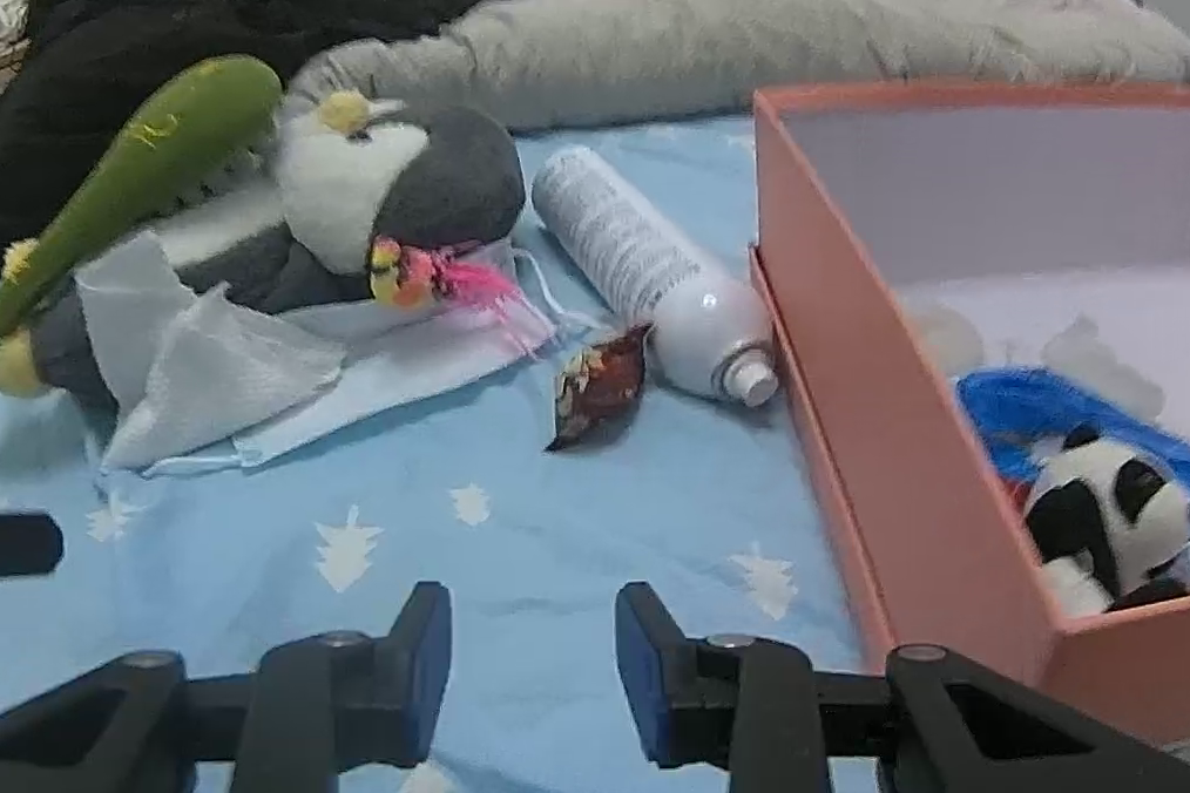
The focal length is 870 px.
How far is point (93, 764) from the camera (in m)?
0.064
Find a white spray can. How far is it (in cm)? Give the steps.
Position in the image: (643, 264)
Edges: (616, 314), (700, 248)
Span in the image = sqrt((700 - 616)**2 + (314 - 248)**2) = 107 px
Physical span ~ 5.3 cm
Distance from the camera = focal length * physical span / span in the image = 870 * 5.3 / 107 = 43.1 cm
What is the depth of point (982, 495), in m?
0.173
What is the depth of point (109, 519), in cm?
38.6
